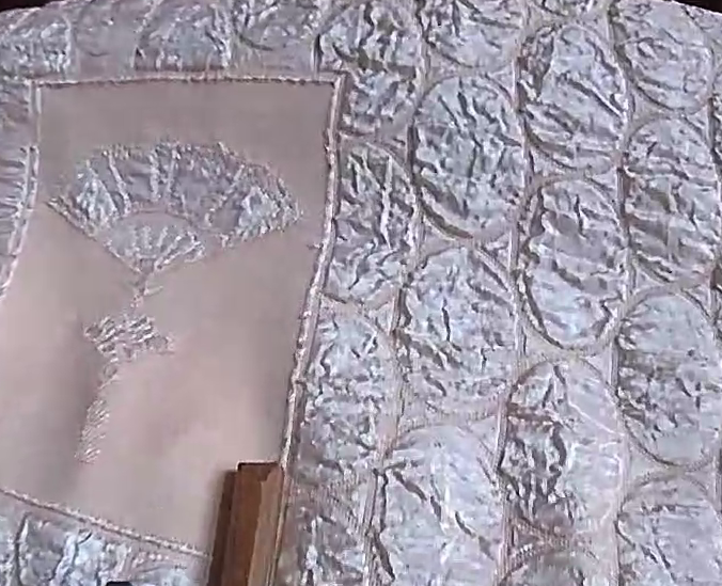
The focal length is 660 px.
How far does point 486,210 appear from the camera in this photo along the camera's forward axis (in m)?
0.169

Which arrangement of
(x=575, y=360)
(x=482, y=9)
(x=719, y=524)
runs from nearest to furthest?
1. (x=719, y=524)
2. (x=575, y=360)
3. (x=482, y=9)

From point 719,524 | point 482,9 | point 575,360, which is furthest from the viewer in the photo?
point 482,9

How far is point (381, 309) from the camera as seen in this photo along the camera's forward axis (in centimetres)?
16.5

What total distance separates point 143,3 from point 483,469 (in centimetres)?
17.4

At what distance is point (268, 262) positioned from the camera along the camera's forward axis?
0.174 m

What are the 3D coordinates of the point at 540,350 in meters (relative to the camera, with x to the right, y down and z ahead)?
(0.044, 0.013, 0.157)

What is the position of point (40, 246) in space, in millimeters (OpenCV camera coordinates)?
(-97, -18, 186)

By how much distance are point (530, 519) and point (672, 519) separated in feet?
0.115

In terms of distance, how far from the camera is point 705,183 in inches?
6.35

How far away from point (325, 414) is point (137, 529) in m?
0.051

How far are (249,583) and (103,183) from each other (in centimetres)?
12.7

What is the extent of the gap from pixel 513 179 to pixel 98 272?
0.118 m

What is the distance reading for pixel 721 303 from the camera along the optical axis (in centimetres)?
15.6

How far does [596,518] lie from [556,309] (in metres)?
0.052

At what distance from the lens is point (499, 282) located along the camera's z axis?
0.164 metres

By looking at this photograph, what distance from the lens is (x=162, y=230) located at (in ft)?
0.597

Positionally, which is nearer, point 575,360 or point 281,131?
point 575,360

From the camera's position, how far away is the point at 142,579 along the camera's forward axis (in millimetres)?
127

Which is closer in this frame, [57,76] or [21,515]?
[21,515]

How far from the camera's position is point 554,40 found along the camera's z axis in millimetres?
172

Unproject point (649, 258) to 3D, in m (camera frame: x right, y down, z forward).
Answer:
(0.076, -0.012, 0.162)

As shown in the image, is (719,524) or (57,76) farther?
(57,76)
